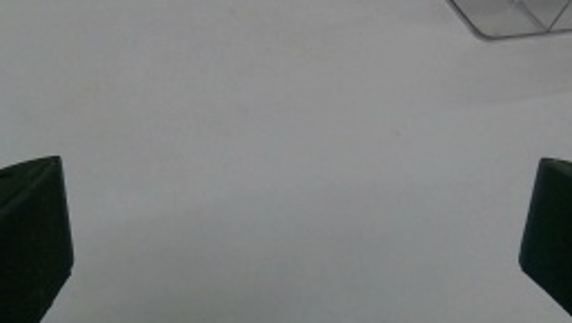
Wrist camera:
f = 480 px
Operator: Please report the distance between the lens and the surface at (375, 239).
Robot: About 17.8 cm from the camera.
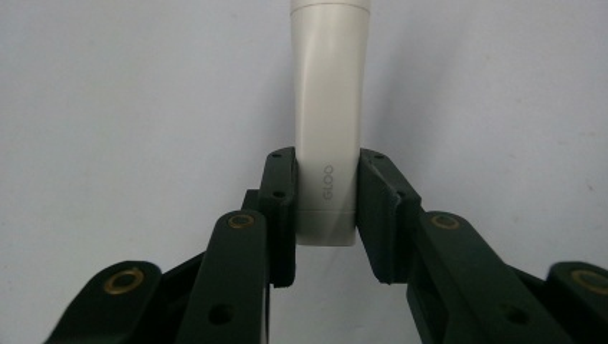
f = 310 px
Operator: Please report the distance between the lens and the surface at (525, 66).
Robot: About 13.0 cm from the camera.
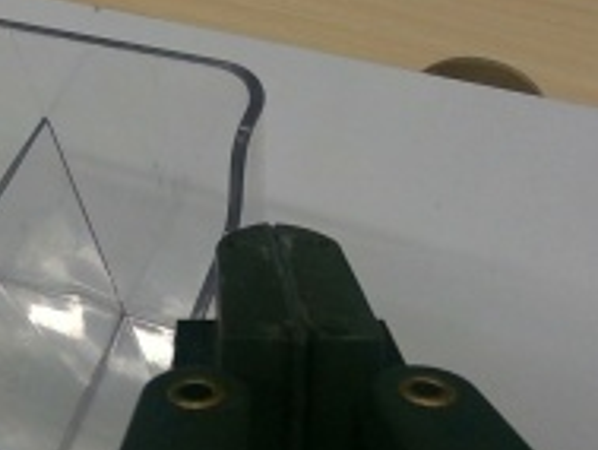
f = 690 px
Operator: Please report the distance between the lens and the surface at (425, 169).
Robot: About 22.0 cm from the camera.
